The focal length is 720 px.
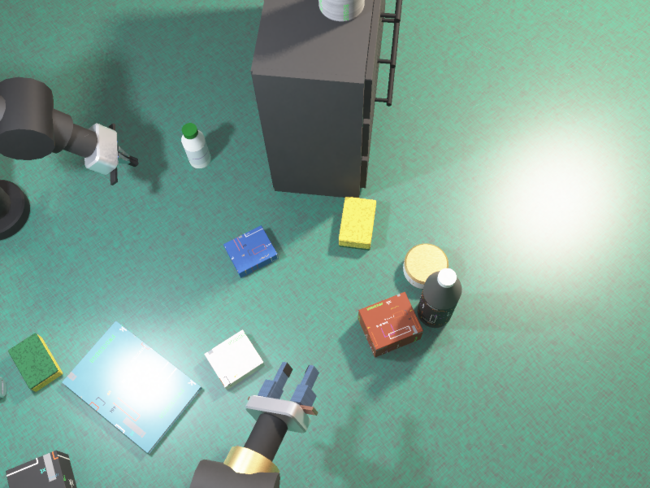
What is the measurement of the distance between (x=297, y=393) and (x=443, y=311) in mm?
309

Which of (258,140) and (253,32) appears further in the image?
(253,32)

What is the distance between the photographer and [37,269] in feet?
4.664

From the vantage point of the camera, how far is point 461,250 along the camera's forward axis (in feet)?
4.643

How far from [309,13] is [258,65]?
12.9cm

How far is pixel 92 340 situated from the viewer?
136.1 cm

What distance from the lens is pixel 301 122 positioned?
122.7cm

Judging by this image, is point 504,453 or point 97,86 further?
point 97,86

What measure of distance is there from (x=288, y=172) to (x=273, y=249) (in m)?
0.153

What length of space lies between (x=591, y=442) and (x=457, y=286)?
37.0 centimetres

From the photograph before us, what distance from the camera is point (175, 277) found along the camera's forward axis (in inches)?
55.42

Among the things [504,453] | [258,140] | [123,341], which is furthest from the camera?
[258,140]

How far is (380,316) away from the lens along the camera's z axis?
1.307 m

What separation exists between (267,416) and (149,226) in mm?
532

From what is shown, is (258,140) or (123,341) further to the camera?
(258,140)

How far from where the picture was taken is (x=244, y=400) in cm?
130.9

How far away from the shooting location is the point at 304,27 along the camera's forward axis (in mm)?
1152

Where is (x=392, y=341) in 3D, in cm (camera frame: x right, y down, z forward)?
(12.2, 17.4, 128.8)

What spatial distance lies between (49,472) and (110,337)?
0.259m

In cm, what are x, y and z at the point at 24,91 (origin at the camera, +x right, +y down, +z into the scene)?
(-49.8, -25.3, 119.0)

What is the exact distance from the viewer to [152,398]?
130.0 cm

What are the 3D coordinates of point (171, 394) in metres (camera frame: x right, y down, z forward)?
(-0.280, 0.274, 1.303)

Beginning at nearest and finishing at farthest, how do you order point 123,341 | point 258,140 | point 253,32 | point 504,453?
point 504,453, point 123,341, point 258,140, point 253,32
